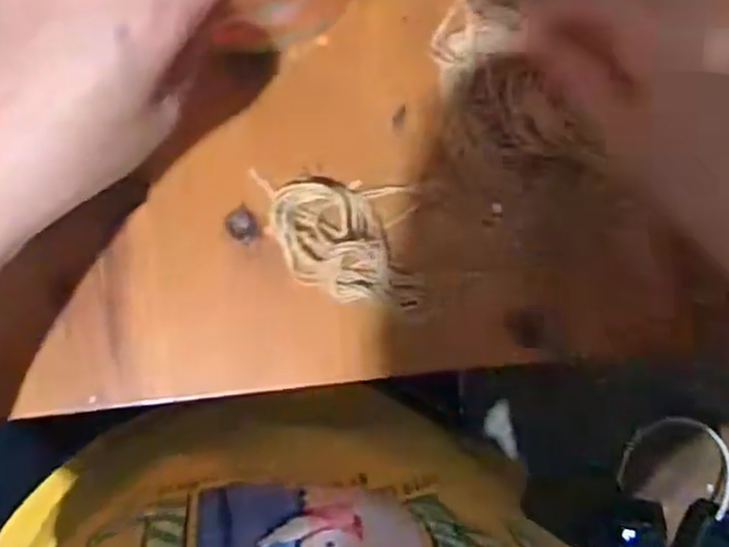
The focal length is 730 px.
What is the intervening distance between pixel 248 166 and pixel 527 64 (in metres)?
0.154

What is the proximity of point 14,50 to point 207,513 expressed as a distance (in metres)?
0.187

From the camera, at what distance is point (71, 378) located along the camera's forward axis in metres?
0.381

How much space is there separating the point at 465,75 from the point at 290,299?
0.146 m

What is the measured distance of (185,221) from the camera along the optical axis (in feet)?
1.259

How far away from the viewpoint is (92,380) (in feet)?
1.248

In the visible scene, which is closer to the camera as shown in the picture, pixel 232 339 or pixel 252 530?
pixel 252 530

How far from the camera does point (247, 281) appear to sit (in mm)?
384

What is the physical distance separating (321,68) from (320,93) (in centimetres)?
1.4

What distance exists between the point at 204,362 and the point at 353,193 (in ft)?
0.380

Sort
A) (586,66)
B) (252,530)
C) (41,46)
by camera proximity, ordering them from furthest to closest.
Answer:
(586,66), (252,530), (41,46)

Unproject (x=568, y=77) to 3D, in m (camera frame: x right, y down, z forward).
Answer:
(0.103, -0.099, 0.368)

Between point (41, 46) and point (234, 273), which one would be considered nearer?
point (41, 46)

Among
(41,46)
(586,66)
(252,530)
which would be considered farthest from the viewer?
(586,66)

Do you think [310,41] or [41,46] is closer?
[41,46]

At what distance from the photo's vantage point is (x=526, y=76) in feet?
1.215

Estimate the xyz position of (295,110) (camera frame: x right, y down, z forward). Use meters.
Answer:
(-0.037, -0.088, 0.390)

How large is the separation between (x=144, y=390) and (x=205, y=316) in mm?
47

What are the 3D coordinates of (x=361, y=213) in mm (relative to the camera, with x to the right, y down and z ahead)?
(-2, -32, 382)

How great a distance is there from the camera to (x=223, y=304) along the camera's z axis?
0.383 metres

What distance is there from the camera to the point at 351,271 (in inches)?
15.13

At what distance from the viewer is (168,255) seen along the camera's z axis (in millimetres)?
382

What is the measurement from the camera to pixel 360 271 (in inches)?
15.15
